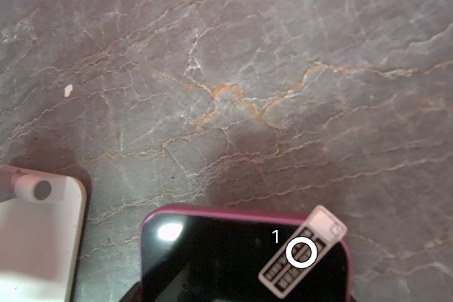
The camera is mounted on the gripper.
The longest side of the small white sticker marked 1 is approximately 3.0 centimeters.
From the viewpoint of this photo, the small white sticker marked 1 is 7.1 centimeters away.
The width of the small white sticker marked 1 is 1.1 centimeters.
